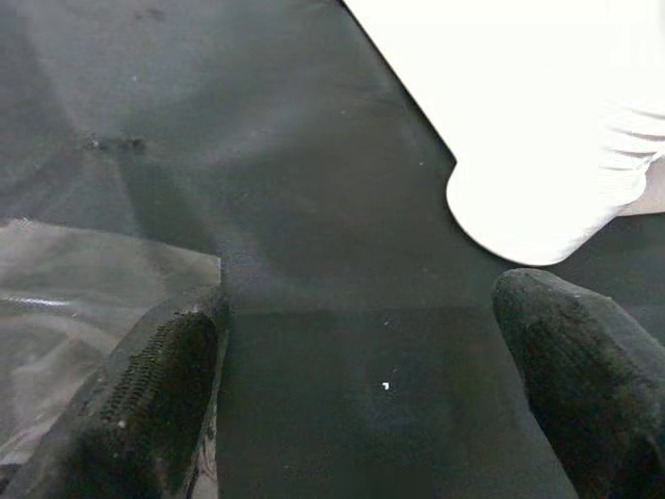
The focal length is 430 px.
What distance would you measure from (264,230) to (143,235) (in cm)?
3.9

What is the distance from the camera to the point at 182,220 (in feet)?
0.474

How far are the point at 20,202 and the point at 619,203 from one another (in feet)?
0.625

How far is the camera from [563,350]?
0.239ft

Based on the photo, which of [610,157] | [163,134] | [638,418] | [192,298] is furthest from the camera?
[163,134]

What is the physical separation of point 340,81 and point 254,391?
0.573 ft

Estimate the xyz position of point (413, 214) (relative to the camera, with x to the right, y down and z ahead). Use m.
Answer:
(0.031, -0.014, 0.173)

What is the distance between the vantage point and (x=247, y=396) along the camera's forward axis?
4.37 inches

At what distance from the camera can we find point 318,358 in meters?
0.124

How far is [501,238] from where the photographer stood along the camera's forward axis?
16.0cm

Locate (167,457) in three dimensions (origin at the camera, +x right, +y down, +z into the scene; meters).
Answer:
(-0.027, 0.034, 0.068)

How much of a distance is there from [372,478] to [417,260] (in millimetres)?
77

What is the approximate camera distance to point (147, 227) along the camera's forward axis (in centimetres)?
13.8

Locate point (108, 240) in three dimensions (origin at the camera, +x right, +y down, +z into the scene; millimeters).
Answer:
(-70, -2, 129)

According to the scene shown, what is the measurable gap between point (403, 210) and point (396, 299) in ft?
0.148

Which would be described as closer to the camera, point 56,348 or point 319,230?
point 56,348

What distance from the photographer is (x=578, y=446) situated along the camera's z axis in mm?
68

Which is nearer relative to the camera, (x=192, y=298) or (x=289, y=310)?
(x=192, y=298)

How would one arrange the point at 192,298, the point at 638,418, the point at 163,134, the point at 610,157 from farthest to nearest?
1. the point at 163,134
2. the point at 610,157
3. the point at 192,298
4. the point at 638,418

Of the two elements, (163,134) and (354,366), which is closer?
(354,366)

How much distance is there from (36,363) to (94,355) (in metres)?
0.012

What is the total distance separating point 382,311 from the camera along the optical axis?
13.9cm

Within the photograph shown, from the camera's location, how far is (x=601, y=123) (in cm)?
11.7
